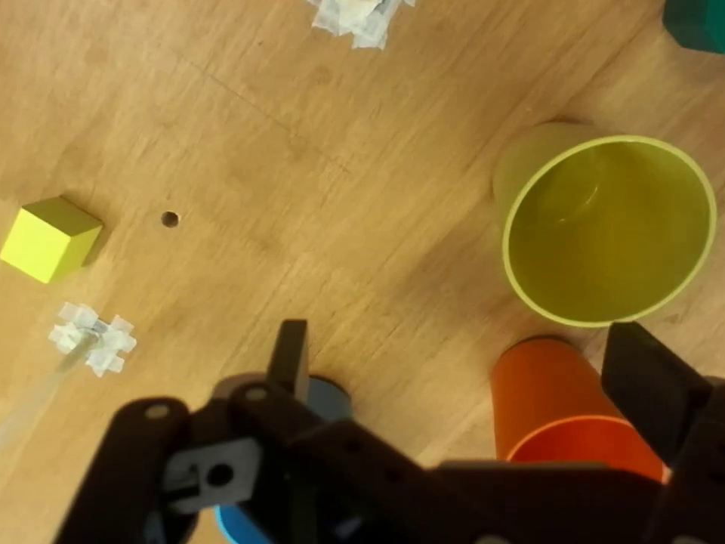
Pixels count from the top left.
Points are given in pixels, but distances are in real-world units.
The segment joining the point at (364, 35) and the point at (493, 374) has a length of 20.0 centimetres.
The z-distance from the camera to the point at (364, 35) is 26.0 centimetres.
In camera coordinates, the point at (705, 282) has a depth of 30.8 centimetres.
The point at (14, 196) lies at a distance from the point at (39, 403) of about 14.6 centimetres.
The estimated depth of the point at (101, 509) from the camera is 8.2 centimetres.
Measured from the camera, the point at (14, 196) is 30.1 centimetres away.
From where the picture was taken, the point at (39, 403) is about 36.4 centimetres away.
